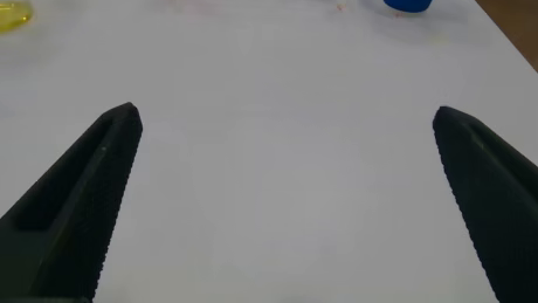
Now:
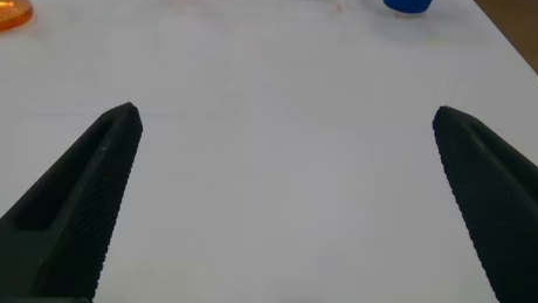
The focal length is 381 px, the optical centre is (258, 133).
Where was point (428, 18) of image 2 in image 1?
[429, 17]
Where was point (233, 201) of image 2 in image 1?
[232, 201]
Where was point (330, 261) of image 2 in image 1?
[330, 261]
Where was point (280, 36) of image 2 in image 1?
[280, 36]
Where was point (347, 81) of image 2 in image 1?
[348, 80]
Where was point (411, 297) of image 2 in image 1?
[411, 297]
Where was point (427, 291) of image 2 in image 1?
[427, 291]
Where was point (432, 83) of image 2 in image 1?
[432, 82]
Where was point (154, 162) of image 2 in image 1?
[154, 161]
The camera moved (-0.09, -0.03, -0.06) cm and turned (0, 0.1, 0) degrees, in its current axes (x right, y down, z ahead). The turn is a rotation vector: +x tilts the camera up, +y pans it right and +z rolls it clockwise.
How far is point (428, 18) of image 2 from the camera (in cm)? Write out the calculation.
Same point in image 1: (429, 17)
Lens distortion: small
Without the rotation = (429, 17) rotated by (0, -0.1, 0) degrees = (428, 17)
Parallax in y = 17 - 18 = -1 px, too small to triangulate
Depth ~ 48.5 cm
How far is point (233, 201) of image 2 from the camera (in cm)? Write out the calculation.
Same point in image 1: (232, 201)
Lens distortion: small
Without the rotation = (232, 201) rotated by (0, -0.1, 0) degrees = (231, 201)
Parallax in x = 231 - 233 = -2 px, too small to triangulate
Depth ~ 27.2 cm
